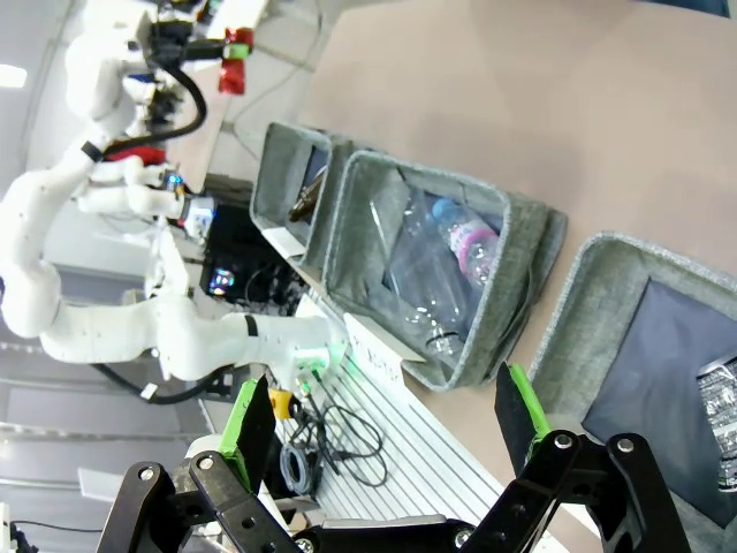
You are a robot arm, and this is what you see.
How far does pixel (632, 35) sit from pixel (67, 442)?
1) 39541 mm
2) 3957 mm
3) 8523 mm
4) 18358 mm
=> 2
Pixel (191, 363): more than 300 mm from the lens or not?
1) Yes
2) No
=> 1
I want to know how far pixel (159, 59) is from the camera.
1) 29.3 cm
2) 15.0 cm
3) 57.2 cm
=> 3
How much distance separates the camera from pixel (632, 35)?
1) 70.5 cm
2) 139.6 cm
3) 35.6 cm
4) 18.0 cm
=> 3
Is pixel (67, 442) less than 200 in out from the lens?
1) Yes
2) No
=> 1
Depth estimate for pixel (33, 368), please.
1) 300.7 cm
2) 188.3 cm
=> 1
